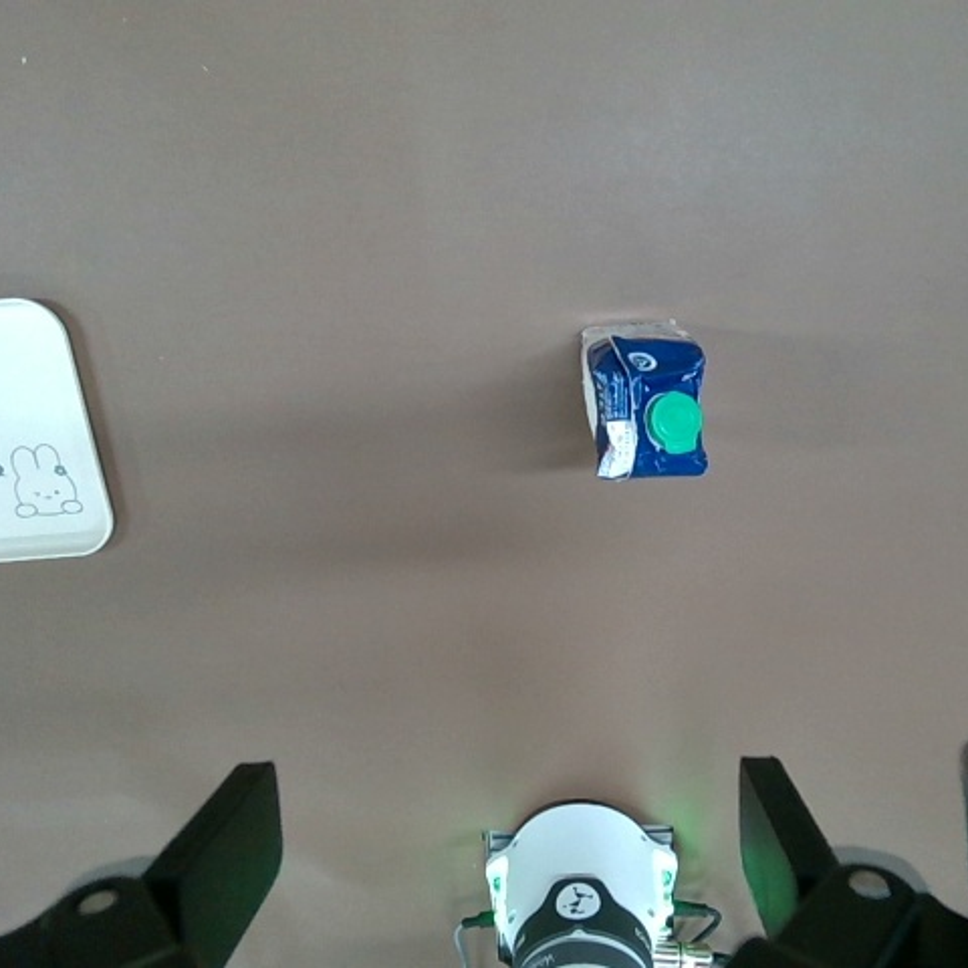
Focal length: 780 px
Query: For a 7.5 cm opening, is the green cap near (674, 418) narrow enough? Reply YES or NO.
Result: YES
